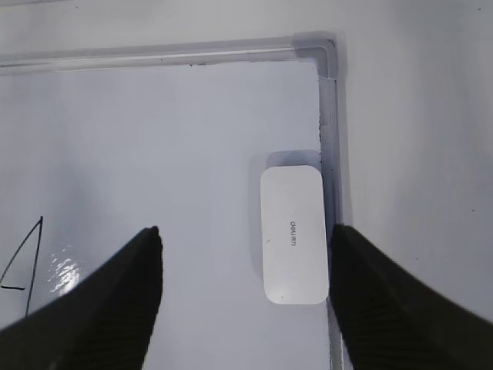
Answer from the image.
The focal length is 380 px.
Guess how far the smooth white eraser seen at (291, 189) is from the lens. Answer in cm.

36.9 centimeters or so.

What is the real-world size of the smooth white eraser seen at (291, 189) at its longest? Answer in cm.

13.0 centimeters end to end.

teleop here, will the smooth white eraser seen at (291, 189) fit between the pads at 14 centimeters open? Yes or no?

Yes

